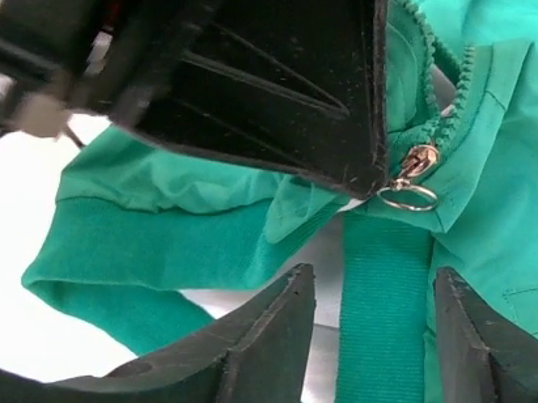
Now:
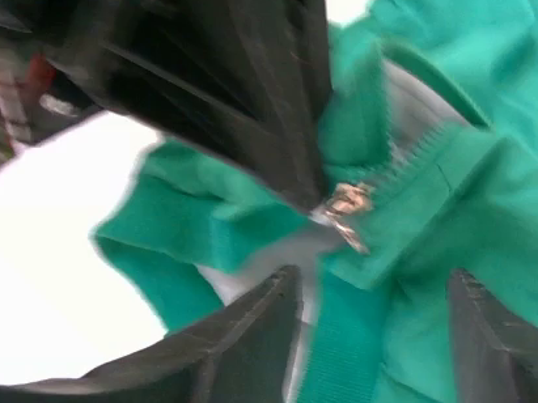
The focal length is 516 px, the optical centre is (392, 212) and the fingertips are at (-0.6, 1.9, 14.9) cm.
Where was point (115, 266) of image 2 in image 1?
[69, 310]
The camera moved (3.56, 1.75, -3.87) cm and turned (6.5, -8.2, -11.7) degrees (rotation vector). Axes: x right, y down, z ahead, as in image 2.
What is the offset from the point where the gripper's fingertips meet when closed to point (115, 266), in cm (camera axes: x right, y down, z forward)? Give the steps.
Same point in image 1: (69, 310)
Lens distortion: small
With the camera's turn undone = (69, 310) rotated by (-6.5, 8.2, 11.7) degrees = (141, 305)
Disparity in y = 305 - 266 = 39 px
Pixels from centre = 305 - 212 = 93 px
Depth = (focal length * move down - pixels from centre * move ahead) / disparity = (516 * 1.75 - 93 * (-3.87)) / 39 = (903 - (-359.91)) / 39 = 1262.91 / 39 = 32.4 cm
Right of the camera ~ -17.6 cm
Down from the camera ~ 3.4 cm
From the fingertips = (right, down, depth) - fingertips = (-17.6, 3.4, 32.4) - (-0.6, 1.9, 14.9) = (-17.0, 1.5, 17.5) cm
Would the fingertips close on that exact spot? no
